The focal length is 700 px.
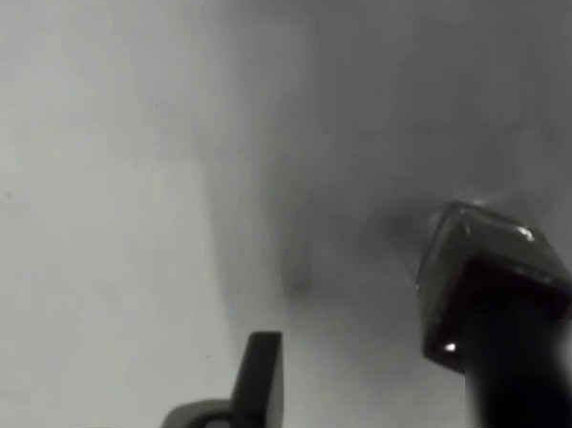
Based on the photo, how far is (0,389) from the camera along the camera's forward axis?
0.706ft

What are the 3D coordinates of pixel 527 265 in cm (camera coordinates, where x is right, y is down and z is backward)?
(5.0, 1.1, -14.1)

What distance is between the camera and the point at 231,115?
18.3 centimetres

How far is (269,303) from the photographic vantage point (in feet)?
0.638

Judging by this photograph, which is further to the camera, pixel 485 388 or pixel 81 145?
pixel 81 145

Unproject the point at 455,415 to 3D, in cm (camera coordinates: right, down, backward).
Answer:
(4.9, 5.8, -19.5)

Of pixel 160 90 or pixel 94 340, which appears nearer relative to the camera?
pixel 160 90

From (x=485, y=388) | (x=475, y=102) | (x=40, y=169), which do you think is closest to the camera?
(x=485, y=388)

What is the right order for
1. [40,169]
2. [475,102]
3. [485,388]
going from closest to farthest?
[485,388] → [475,102] → [40,169]

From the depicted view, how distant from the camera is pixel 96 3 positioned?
0.593 feet

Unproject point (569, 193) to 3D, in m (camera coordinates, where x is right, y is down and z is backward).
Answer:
(0.072, -0.005, -0.174)

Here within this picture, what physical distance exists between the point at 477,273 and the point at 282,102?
0.068m

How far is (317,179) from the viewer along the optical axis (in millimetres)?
184

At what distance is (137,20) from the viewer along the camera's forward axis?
0.180m

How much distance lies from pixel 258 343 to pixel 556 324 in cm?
6.0

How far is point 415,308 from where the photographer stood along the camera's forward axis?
18.9 centimetres

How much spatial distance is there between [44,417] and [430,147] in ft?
0.462

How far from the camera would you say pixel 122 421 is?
21.2cm

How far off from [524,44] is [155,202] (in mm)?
103

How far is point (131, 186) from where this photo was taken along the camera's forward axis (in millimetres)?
192

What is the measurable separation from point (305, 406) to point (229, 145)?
7.8 centimetres

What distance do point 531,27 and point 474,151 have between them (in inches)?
1.26

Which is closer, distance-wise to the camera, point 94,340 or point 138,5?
point 138,5
